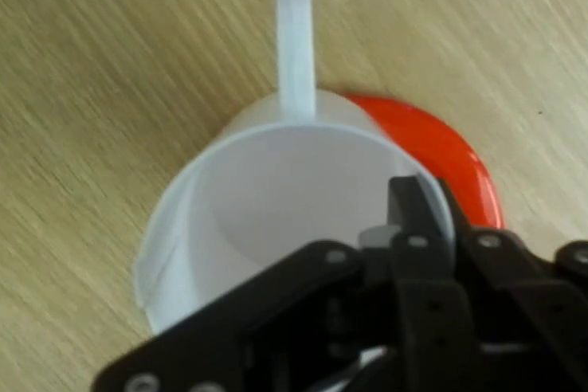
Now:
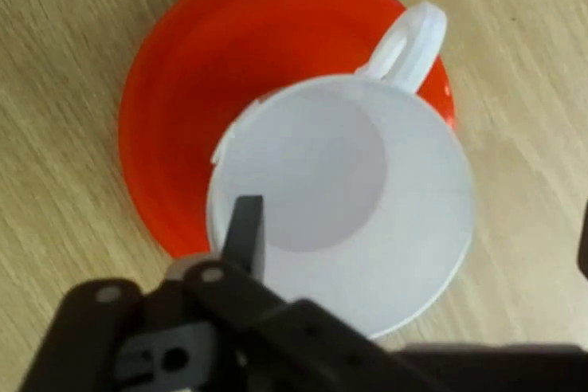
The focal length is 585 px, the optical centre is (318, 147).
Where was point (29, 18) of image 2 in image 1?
[90, 201]
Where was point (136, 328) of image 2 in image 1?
on the gripper
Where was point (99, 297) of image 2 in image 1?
on the gripper
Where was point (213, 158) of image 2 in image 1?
hidden
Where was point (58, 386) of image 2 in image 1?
on the gripper
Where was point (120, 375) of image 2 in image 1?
on the gripper
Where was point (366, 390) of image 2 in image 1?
on the gripper
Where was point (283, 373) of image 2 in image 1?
on the gripper
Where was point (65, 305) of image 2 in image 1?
on the gripper
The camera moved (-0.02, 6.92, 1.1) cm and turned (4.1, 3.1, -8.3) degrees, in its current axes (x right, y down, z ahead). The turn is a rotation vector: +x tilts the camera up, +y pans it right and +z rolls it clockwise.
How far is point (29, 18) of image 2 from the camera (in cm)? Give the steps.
In image 1: (90, 201)
Lens distortion: small
With the camera's turn undone = (90, 201) rotated by (-4.1, -3.1, 8.3) degrees = (42, 208)
Shift in y = 208 - 18 = 190 px
Pixels from centre = 208 - 147 = 61 px
Depth = (focal length * move down - pixels from centre * move ahead) / shift = (585 * 6.92 - 61 * 1.1) / 190 = (4048.2 - 67.1) / 190 = 3981.1 / 190 = 21.0 cm
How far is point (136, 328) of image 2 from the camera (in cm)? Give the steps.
In image 1: it moves with the camera, so can't triangulate
Depth by eye: about 10.5 cm
